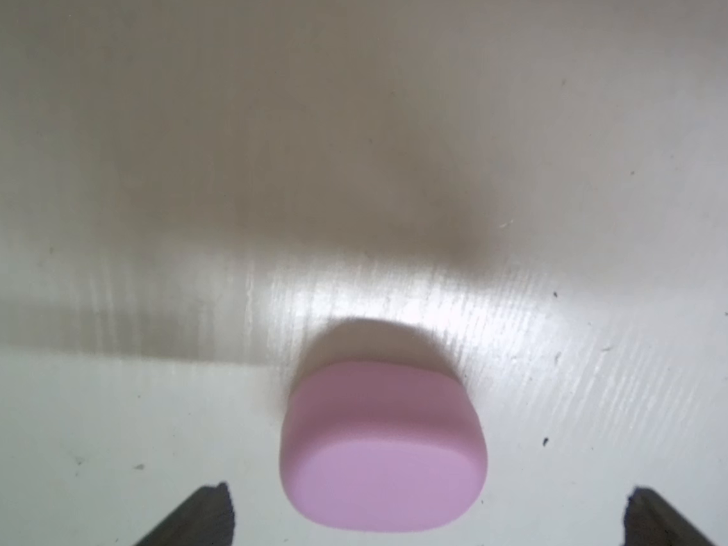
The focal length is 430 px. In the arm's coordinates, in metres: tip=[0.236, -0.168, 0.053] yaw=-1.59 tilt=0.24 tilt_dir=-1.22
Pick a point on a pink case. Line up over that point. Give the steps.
Pink case: at (382, 455)
Spot straight below the gripper: (412, 453)
Gap right in the picture: about -0.007 m
Gap up in the picture: about 0.000 m
Picture right, in the arm's axes = (cos(yaw), sin(yaw)) = (cos(-1.59), sin(-1.59)) = (-0.019, -1.000)
Picture up, in the arm's axes = (-sin(yaw), cos(yaw)) = (1.000, -0.019)
Move = gap right * picture right + gap up * picture up = -0.007 * (-0.019, -1.000) + 0.000 * (1.000, -0.019) = (0.000, 0.007) m
Target = tip + move = (0.236, -0.168) + (0.000, 0.007) = (0.236, -0.161) m
Length of the move = sqrt(0.000^2 + 0.007^2) = 0.007 m
Lined up to begin with (within 0.02 m)? 0.007 < 0.02, so yes
